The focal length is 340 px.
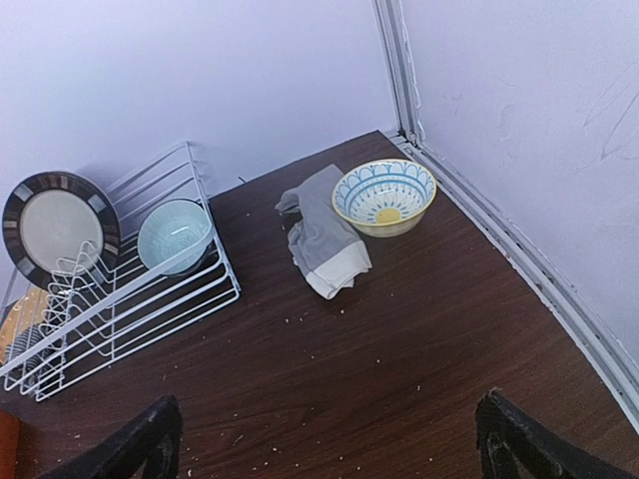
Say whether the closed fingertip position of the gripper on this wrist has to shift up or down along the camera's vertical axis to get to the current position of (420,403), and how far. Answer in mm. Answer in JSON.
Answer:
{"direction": "down", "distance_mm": 90}

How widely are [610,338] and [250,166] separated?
0.590 m

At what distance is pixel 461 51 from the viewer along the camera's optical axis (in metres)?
0.374

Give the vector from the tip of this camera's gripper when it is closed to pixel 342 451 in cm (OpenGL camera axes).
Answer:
(1.5, -12.8, -15.8)

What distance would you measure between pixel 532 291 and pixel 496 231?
0.108m

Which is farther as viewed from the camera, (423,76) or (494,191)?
(423,76)

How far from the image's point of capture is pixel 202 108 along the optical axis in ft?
1.651

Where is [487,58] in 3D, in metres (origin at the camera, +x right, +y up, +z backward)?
(0.196, 0.214, -0.334)

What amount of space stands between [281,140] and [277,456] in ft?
1.597

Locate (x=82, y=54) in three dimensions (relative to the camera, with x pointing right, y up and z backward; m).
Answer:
(-0.378, 0.287, -0.382)

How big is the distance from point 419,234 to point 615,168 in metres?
0.238

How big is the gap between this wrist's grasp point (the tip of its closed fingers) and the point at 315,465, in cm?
21.0

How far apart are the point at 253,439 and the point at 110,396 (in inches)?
8.60

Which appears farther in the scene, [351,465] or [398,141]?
[398,141]

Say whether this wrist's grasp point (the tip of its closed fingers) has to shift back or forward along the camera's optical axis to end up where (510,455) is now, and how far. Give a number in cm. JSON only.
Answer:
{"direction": "back", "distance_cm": 1.9}

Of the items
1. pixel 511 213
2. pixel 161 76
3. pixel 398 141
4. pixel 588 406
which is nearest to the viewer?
pixel 588 406

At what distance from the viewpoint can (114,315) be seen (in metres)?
0.442

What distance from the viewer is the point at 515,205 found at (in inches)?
15.77

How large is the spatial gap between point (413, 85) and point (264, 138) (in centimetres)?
28.0

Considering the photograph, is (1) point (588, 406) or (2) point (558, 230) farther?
(2) point (558, 230)

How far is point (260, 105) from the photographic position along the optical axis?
529 mm

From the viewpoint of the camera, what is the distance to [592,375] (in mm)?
221

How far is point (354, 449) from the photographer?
0.249 m

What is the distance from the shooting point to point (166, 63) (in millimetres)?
441

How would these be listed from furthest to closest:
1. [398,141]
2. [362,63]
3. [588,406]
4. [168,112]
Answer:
[398,141] → [362,63] → [168,112] → [588,406]

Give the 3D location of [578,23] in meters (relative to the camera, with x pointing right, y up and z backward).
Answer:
(0.217, 0.182, -0.191)

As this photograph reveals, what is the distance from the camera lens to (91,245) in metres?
0.472
